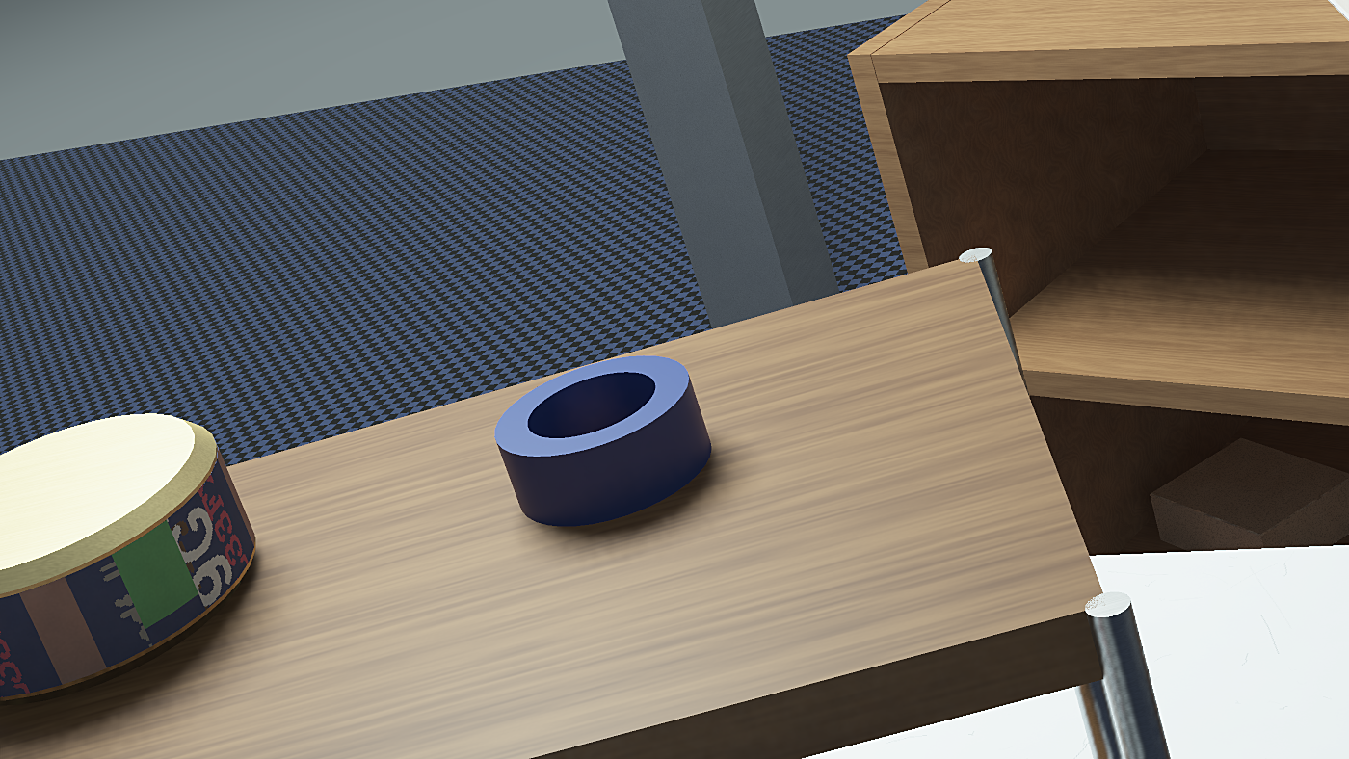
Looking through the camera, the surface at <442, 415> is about 62.9 cm away.
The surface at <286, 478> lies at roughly 62.2 cm from the camera.
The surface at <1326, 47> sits 113.7 cm from the camera.
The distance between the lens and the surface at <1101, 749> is 67.9 cm.
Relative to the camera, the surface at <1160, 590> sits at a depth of 90.6 cm.
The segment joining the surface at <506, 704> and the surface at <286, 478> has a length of 16.1 cm.
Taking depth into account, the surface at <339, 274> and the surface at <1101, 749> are 392.0 cm apart.
